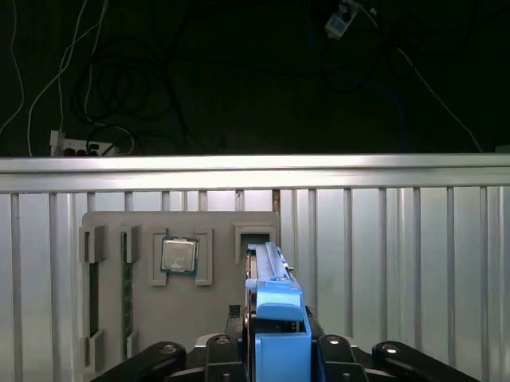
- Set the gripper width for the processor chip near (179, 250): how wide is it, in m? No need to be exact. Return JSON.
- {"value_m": 0.03}
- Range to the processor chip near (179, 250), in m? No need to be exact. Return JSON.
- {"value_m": 0.32}
